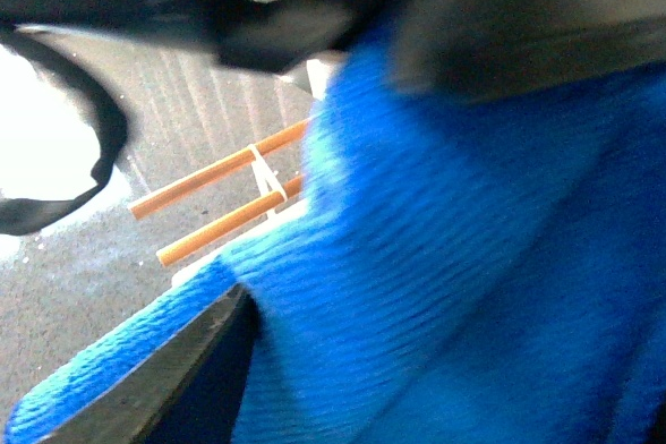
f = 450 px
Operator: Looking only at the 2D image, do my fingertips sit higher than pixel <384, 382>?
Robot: yes
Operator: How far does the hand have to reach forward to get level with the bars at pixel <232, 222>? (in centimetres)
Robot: 26.6
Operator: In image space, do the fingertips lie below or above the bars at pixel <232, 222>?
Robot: below
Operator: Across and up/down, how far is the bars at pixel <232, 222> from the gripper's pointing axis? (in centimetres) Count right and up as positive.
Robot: [-12.7, -16.0]
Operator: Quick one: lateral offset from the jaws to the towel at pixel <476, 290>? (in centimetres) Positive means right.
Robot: 1.2
